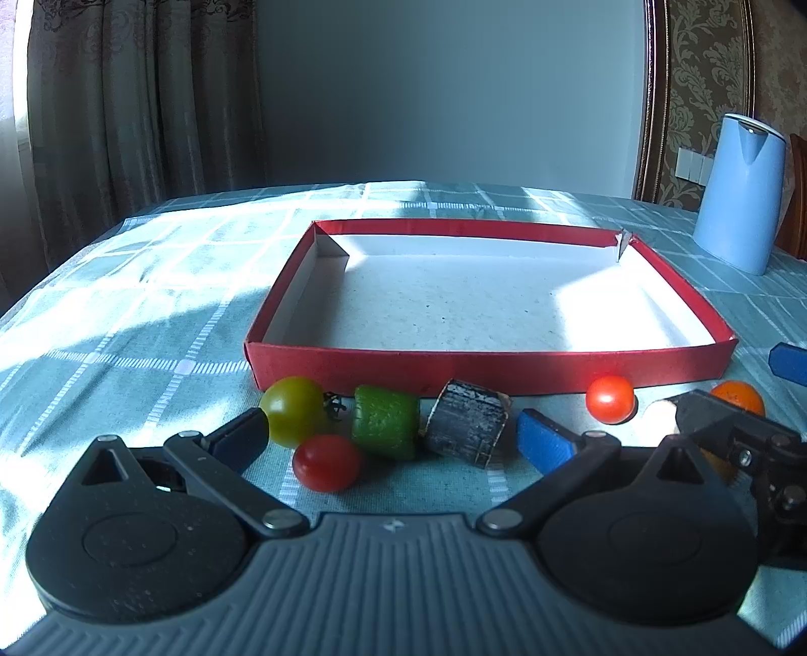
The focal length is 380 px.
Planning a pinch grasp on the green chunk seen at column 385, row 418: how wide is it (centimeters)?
2.7

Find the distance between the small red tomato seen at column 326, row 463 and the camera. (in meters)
0.139

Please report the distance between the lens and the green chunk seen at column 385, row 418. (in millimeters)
152

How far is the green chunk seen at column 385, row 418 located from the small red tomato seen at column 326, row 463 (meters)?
0.031

